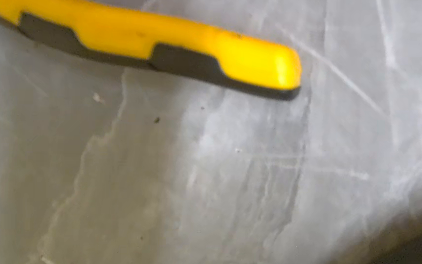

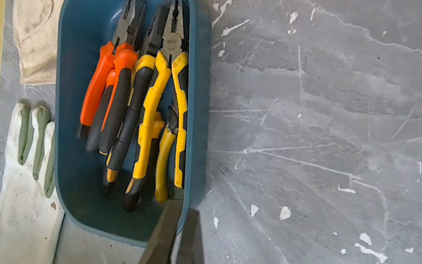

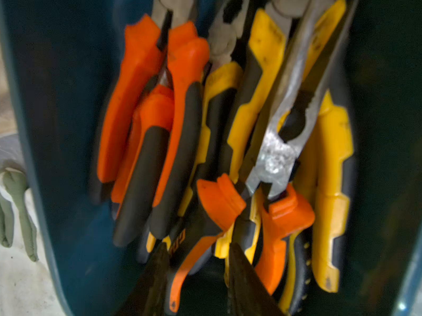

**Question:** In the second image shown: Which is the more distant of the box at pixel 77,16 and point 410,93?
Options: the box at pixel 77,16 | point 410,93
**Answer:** the box at pixel 77,16

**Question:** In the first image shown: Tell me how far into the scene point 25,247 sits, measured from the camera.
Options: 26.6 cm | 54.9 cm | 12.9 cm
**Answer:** 12.9 cm

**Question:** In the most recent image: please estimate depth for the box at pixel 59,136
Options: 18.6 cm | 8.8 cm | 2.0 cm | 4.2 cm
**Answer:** 8.8 cm

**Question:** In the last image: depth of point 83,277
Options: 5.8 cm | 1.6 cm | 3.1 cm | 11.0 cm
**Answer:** 11.0 cm

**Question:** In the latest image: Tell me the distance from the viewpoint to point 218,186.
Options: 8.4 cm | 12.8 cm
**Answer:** 8.4 cm

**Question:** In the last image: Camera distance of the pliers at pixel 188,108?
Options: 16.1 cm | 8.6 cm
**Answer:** 8.6 cm

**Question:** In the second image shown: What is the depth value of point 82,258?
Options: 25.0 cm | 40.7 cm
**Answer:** 40.7 cm

